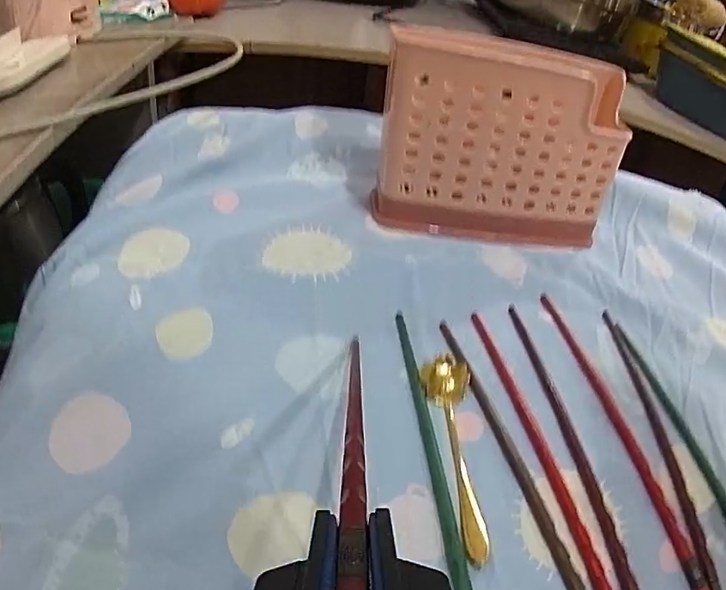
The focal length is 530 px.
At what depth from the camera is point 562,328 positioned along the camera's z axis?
0.338m

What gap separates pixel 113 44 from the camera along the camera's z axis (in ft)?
1.801

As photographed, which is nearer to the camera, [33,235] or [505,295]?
[505,295]

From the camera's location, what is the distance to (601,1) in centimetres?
76.2

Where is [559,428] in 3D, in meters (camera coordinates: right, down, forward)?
(0.113, 0.073, 0.280)

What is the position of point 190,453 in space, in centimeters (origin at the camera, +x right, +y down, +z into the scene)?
(-8.5, 7.6, 24.1)

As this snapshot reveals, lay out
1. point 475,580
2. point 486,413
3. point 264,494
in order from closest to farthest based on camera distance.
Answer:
1. point 475,580
2. point 264,494
3. point 486,413

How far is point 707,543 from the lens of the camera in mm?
230

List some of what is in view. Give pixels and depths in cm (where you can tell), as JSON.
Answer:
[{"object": "dark red chopstick", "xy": [353, 430]}, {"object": "tablecloth", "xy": [180, 430], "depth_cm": 24.9}, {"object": "pink holder", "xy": [495, 160], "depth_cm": 36.7}, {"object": "green chopstick", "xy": [434, 464], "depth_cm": 25.3}]

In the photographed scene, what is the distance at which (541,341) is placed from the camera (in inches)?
13.00

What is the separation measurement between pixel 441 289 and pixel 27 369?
0.270 meters

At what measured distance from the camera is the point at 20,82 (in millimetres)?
426

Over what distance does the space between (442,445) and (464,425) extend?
1.9cm

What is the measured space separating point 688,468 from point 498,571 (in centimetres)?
15.1

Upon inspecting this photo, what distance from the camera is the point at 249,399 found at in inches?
10.62

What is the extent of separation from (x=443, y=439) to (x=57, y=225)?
57.8cm

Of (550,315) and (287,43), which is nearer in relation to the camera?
(550,315)

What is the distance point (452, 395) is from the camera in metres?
0.285
